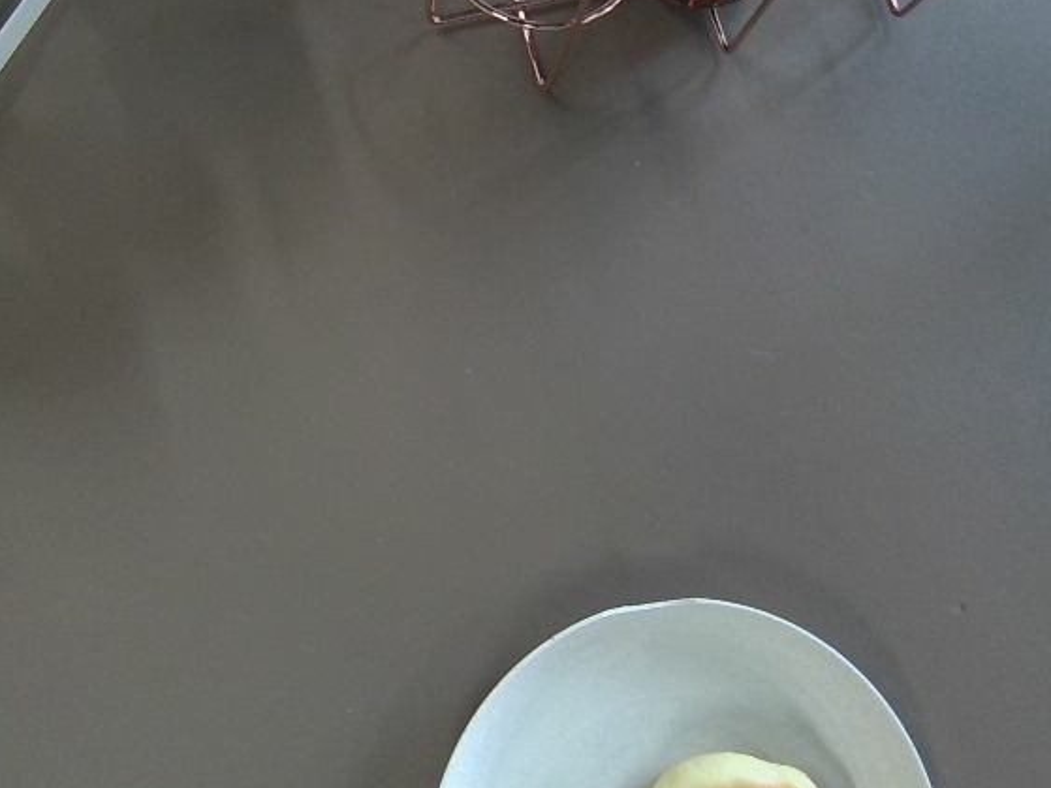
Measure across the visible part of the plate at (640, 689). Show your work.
True size ≈ 16.2 cm
Edges: (484, 701), (886, 701)
Size in pixels = 886 − 484 = 402 px
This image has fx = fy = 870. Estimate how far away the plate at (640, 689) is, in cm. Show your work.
Distance = focal length × true size / size in pixels = 870 × 16.2 / 402 = 35.1 cm
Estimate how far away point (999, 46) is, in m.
0.417
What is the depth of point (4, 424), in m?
0.353
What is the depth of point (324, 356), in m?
0.367
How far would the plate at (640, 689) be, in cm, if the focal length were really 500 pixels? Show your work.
Distance = focal length × true size / size in pixels = 500 × 16.2 / 402 = 20.1 cm
